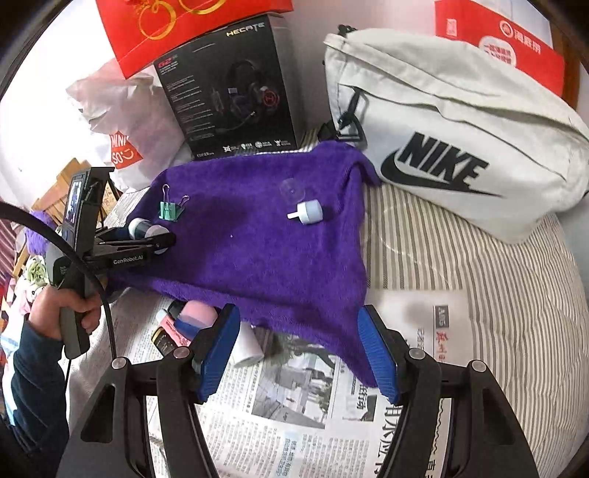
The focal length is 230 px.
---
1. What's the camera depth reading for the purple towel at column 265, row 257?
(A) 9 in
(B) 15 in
(A)
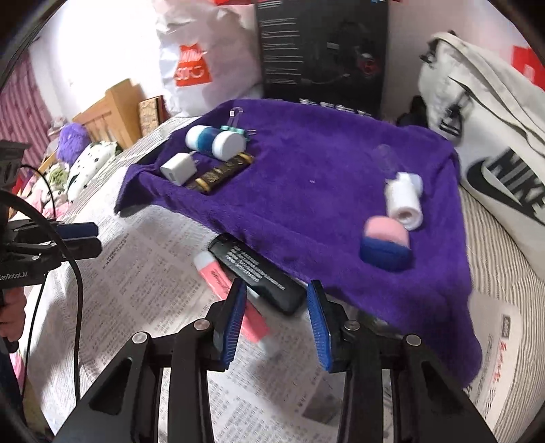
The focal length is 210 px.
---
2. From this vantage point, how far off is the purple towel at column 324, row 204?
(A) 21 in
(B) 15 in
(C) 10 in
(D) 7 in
(D)
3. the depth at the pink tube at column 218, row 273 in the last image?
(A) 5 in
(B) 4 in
(A)
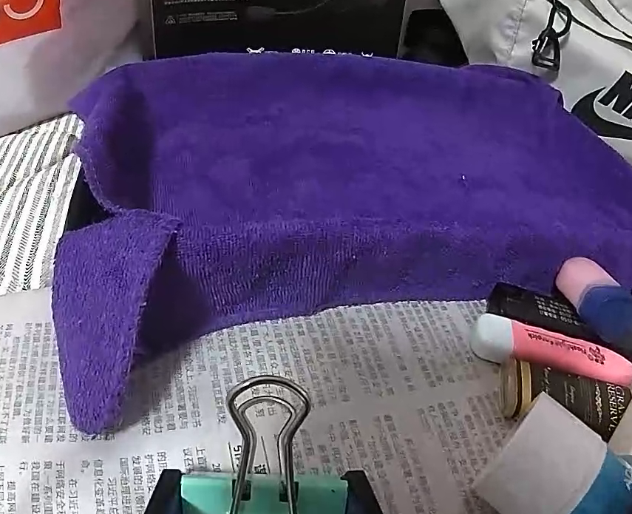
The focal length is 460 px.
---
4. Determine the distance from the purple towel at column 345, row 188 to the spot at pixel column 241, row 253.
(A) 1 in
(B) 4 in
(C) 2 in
(B)
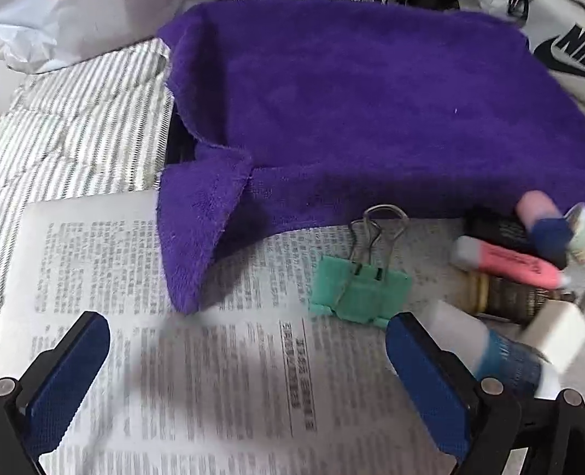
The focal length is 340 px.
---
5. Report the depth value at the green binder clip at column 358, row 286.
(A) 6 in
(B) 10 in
(A)
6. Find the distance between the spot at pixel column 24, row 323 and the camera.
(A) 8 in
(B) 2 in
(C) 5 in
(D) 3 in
(C)
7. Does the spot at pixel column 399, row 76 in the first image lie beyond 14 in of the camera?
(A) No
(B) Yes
(A)
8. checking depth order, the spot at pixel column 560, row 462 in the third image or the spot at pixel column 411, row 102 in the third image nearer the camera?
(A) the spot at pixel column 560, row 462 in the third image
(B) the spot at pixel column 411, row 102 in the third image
(A)
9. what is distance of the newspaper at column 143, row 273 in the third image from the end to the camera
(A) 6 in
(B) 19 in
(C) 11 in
(A)
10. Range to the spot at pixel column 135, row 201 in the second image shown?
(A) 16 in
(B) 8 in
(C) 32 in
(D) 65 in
(B)
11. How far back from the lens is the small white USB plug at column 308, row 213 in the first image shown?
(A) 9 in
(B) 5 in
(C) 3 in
(A)
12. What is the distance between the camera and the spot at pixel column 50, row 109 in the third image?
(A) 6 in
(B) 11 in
(B)
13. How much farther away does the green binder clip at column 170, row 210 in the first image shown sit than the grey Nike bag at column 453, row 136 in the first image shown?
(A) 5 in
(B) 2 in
(A)
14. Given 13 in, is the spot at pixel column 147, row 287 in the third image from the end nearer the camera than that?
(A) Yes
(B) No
(A)
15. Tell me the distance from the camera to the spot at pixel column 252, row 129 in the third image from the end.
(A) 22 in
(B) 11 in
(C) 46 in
(B)
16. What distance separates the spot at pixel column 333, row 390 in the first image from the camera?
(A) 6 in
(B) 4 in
(A)
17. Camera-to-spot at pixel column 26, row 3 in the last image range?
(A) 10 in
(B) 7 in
(B)
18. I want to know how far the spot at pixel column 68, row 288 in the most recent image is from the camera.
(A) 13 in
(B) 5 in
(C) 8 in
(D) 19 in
(B)
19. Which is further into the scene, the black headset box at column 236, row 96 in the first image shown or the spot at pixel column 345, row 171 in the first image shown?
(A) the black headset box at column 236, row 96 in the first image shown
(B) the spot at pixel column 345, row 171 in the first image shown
(A)
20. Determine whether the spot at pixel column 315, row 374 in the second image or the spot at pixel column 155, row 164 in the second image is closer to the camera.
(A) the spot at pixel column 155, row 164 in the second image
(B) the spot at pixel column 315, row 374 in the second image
(B)
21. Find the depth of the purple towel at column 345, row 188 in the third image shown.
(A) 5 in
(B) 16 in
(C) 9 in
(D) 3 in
(C)
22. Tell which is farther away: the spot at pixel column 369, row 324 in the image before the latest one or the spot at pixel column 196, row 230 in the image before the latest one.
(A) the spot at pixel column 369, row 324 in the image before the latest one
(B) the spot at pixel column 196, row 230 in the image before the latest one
(A)
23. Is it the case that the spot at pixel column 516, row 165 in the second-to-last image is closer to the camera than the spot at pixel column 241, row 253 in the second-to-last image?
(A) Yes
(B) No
(B)
